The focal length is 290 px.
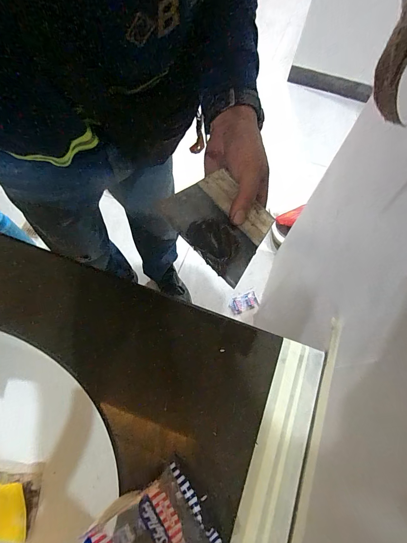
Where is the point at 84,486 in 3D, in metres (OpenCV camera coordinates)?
(-0.180, 0.325, 0.434)

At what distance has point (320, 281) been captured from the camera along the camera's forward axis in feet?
1.678

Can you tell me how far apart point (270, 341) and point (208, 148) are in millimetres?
256

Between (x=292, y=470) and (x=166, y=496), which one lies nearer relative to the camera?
(x=166, y=496)

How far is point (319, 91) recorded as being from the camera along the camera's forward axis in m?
1.836

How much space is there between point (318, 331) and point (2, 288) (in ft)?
1.496

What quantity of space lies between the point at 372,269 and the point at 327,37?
1.689 m

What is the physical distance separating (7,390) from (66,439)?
0.439 ft

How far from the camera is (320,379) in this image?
1.168 ft

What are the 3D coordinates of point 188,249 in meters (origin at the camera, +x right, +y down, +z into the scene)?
(-0.068, -0.104, 1.327)

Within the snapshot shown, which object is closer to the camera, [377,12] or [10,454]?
[10,454]

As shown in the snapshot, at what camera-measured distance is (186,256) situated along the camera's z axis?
1312 mm

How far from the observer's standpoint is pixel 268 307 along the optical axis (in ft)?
3.911

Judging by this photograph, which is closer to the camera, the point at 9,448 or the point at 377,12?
the point at 9,448

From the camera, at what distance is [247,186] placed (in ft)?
0.977

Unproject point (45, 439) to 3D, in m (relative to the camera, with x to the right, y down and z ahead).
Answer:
(-0.258, 0.275, 0.468)

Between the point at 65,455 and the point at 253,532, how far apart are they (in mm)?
317

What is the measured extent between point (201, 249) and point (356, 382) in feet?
0.650

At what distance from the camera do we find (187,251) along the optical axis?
1.318 m

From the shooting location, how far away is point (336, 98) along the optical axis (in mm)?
1776

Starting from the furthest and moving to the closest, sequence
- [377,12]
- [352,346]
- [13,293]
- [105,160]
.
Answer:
[377,12], [105,160], [13,293], [352,346]

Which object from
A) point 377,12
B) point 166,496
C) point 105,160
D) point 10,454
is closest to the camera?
point 166,496

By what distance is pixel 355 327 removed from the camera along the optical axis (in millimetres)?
321
